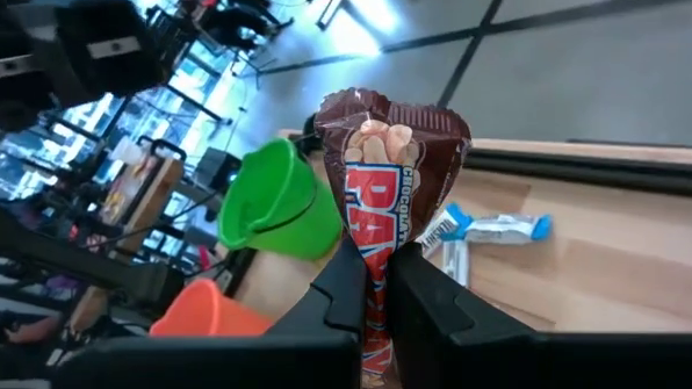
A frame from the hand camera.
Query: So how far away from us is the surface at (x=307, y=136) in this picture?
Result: 72.1 centimeters.
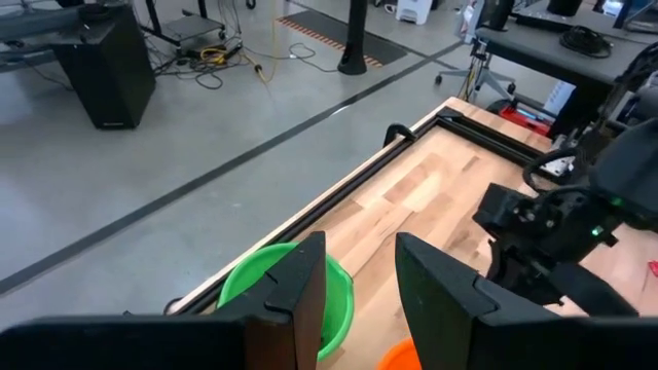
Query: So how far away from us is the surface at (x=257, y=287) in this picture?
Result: 6.8 centimeters.
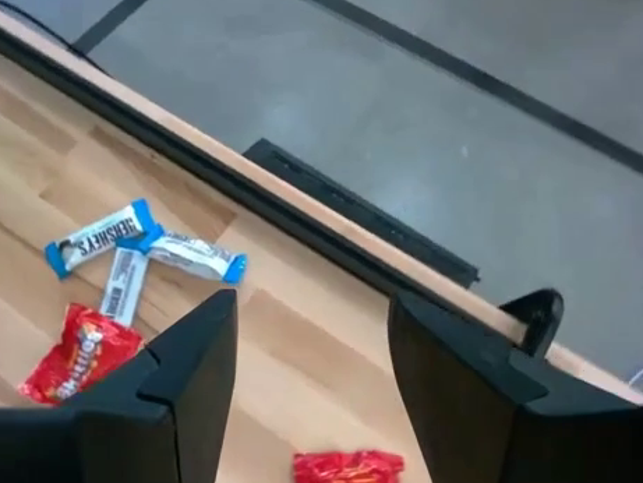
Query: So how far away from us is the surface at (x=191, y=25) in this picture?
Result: 156.2 centimeters.
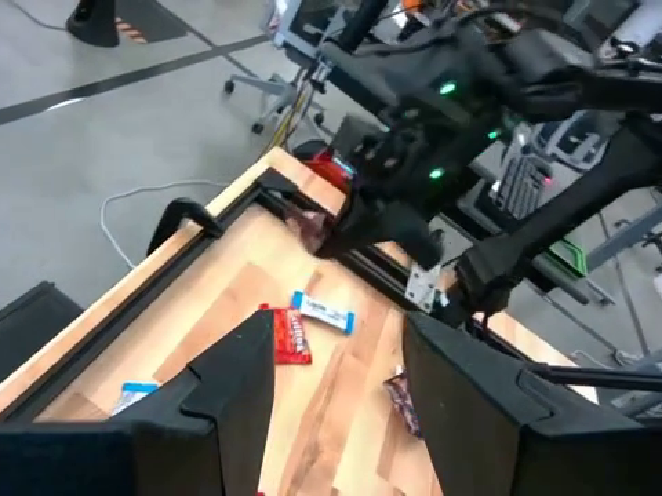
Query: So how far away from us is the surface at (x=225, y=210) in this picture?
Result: 63.2 centimeters.
